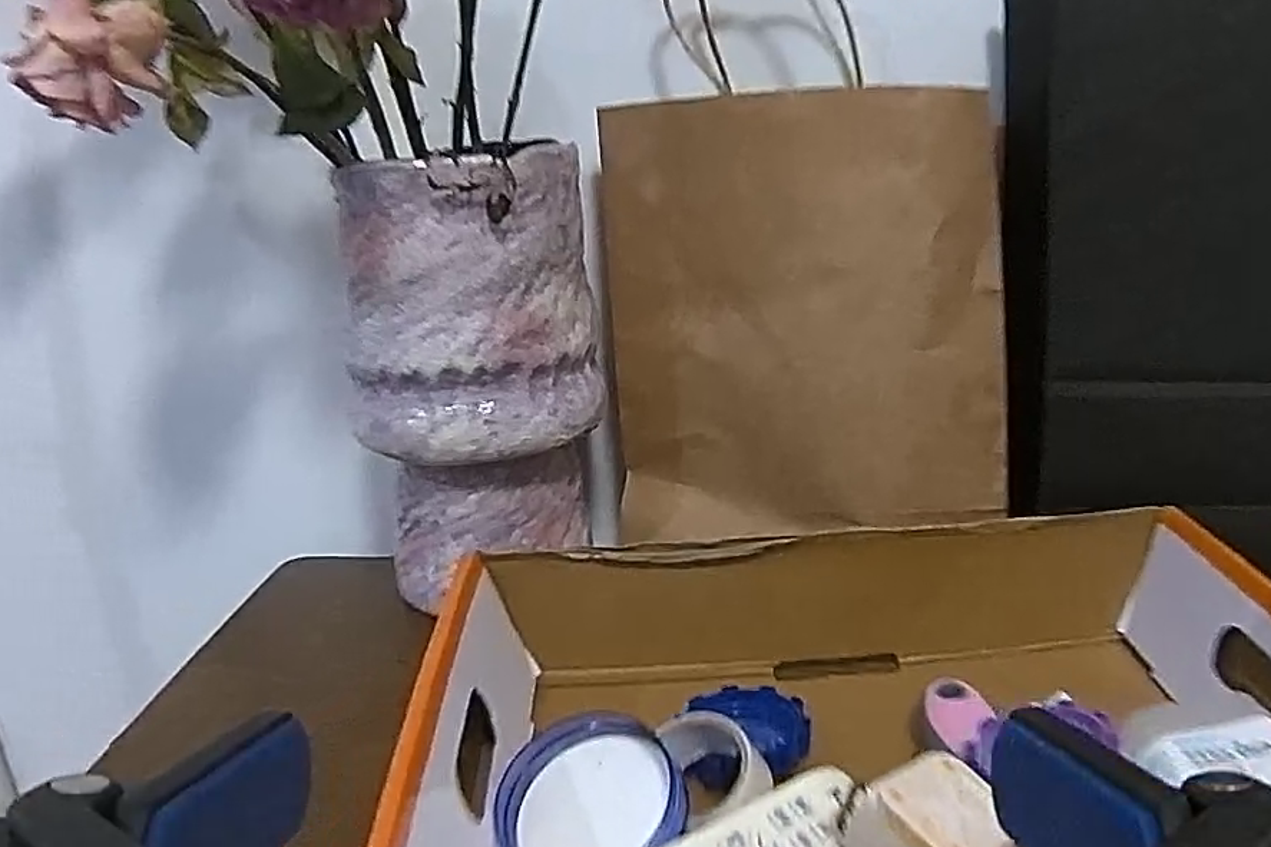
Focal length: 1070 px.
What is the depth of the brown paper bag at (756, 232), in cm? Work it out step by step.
True size ≈ 20.8 cm
Edge pixels: (603, 240), (997, 220)
Size in the image = √((997 - 603)² + (240 - 220)²) = 395 px
Depth = focal length · true size / size in the image = 1070 · 20.8 / 395 = 56.3 cm
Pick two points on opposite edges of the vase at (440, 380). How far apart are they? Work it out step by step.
True size ≈ 12.7 cm
Edge pixels: (350, 390), (598, 363)
Size in the image = √((598 - 350)² + (390 - 363)²) = 249 px
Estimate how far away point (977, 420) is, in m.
0.535
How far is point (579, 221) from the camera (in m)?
0.537
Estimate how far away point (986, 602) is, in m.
0.489
